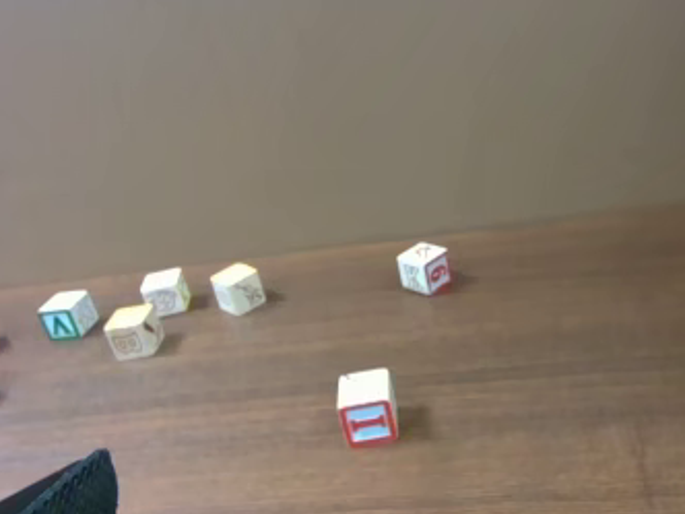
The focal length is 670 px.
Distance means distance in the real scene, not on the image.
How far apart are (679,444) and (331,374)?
0.227m

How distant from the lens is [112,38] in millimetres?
606

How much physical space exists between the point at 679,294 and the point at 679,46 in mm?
223

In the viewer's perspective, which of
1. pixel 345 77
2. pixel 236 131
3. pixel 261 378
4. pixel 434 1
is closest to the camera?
pixel 261 378

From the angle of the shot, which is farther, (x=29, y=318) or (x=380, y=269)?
(x=29, y=318)

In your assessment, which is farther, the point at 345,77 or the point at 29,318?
the point at 29,318

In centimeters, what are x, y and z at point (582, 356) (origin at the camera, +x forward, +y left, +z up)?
(41.4, -15.5, -6.4)

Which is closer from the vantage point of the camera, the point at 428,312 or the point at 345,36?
the point at 428,312

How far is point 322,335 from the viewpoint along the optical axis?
1.677 feet

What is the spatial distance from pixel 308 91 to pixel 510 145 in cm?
18.6

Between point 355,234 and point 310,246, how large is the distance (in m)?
0.047

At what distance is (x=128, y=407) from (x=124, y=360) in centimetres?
6.9

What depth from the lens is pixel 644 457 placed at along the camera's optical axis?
1.077ft

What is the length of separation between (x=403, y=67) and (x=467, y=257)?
173 millimetres

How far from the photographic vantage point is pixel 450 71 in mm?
569

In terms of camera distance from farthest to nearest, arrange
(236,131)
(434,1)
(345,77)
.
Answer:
(236,131), (345,77), (434,1)

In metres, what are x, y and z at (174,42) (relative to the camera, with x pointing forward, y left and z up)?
(0.598, 0.141, 0.185)

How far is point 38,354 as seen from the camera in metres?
0.586

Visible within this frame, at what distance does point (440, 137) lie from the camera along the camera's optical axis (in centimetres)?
59.7

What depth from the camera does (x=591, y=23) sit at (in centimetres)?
53.2

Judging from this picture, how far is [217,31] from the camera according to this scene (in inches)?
23.14

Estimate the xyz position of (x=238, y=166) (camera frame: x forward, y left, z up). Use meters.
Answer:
(0.640, 0.093, 0.084)

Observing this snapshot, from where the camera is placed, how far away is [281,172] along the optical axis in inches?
25.06
